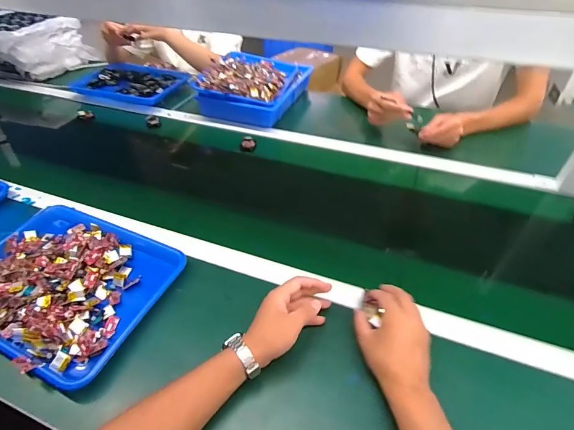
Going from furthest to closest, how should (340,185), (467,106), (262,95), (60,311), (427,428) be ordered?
1. (340,185)
2. (467,106)
3. (262,95)
4. (60,311)
5. (427,428)

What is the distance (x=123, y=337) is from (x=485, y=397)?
499 millimetres

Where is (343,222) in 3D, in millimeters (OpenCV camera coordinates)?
(220, 30, 1383)

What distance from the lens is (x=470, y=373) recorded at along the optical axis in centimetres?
50.8

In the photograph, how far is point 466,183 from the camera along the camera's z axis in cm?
119.7

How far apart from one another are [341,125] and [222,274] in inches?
24.70

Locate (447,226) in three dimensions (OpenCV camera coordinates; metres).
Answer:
(0.566, 0.040, 1.271)

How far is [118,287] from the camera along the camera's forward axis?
21.22 inches

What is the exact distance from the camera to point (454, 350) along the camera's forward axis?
1.722 feet

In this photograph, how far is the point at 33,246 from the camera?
23.28 inches

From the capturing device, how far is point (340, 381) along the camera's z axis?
0.455m

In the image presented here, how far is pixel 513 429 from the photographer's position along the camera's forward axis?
0.459 meters

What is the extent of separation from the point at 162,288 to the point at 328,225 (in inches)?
37.22

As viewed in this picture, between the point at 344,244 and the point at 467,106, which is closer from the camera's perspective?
the point at 467,106

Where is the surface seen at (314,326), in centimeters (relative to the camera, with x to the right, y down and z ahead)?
(3.9, 16.1, 50.8)

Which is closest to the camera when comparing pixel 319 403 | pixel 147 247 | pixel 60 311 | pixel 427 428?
pixel 427 428

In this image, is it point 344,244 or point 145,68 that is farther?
point 344,244

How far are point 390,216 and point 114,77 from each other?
1.063 meters

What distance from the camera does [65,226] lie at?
2.117 ft

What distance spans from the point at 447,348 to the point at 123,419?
1.461ft

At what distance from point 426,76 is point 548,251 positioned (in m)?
0.554

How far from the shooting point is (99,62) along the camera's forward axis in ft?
4.215

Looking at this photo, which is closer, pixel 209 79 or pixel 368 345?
pixel 368 345
